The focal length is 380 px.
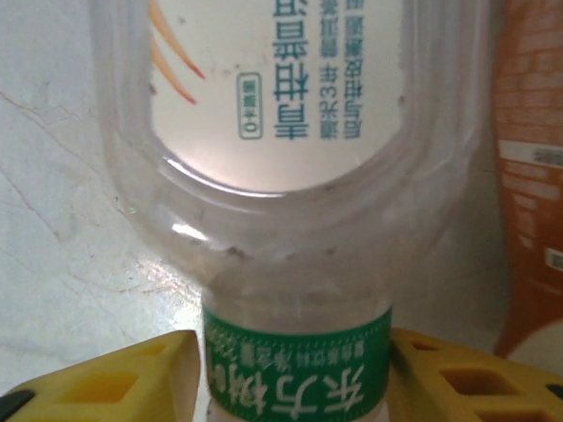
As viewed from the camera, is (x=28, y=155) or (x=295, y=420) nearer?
(x=295, y=420)

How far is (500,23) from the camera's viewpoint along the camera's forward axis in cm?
9.5

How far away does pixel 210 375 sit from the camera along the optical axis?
7.4cm

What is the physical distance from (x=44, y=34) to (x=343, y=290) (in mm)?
121

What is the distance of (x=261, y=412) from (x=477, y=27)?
102 mm

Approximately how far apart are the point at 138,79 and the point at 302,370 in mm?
92

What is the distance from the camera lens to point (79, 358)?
126mm

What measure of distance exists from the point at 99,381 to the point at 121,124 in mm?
73

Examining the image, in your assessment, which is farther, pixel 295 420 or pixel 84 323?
pixel 84 323

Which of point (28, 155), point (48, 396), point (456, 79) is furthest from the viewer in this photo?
point (28, 155)

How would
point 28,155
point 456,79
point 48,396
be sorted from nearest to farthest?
point 48,396, point 456,79, point 28,155

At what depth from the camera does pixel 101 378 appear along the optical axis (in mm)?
70

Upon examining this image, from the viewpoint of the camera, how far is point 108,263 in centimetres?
12.0

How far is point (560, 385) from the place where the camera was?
2.47 inches

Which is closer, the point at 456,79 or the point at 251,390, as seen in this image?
the point at 251,390

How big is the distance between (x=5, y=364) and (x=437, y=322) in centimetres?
14.7

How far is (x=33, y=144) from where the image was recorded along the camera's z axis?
0.395ft

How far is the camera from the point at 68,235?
122mm

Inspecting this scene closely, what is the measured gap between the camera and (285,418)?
6.4 centimetres

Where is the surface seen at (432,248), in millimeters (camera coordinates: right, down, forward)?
(40, 10, 100)

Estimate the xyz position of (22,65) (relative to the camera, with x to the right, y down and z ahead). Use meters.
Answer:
(-0.083, -0.047, 0.118)

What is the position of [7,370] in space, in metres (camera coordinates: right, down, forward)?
(-0.098, 0.057, 0.132)
